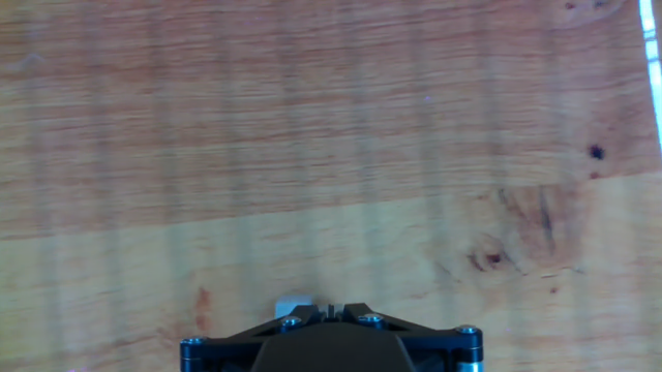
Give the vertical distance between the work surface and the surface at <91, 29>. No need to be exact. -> 0 centimetres
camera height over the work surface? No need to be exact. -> 29 centimetres
